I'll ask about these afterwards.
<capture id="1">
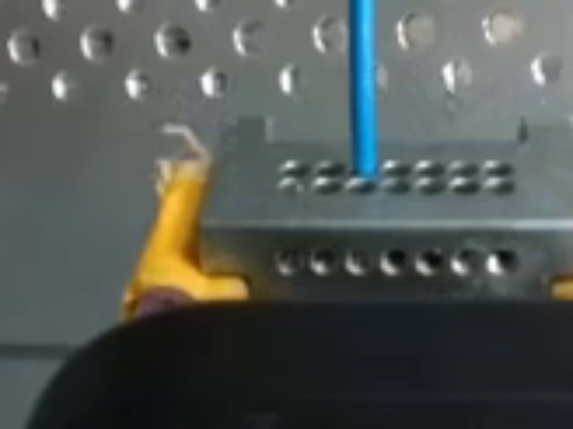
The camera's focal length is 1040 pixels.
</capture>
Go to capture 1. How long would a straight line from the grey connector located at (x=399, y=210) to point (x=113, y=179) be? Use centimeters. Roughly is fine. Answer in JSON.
{"answer_cm": 16}
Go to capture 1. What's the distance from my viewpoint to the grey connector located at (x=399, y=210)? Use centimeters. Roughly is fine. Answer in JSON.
{"answer_cm": 12}
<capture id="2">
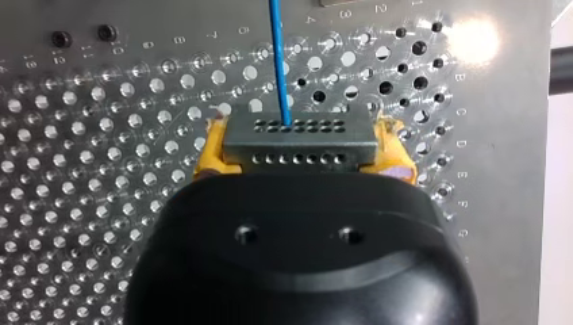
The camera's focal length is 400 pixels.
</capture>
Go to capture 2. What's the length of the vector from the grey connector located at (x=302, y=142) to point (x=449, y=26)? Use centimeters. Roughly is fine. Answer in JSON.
{"answer_cm": 16}
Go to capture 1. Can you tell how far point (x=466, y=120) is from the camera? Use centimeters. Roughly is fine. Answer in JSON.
{"answer_cm": 24}
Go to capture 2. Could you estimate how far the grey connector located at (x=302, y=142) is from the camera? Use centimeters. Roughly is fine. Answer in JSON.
{"answer_cm": 12}
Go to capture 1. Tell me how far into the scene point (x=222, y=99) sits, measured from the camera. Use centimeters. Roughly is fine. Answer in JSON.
{"answer_cm": 26}
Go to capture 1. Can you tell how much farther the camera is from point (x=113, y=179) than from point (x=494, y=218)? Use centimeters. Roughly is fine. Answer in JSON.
{"answer_cm": 15}
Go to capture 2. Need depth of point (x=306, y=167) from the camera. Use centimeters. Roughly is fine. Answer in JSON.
{"answer_cm": 12}
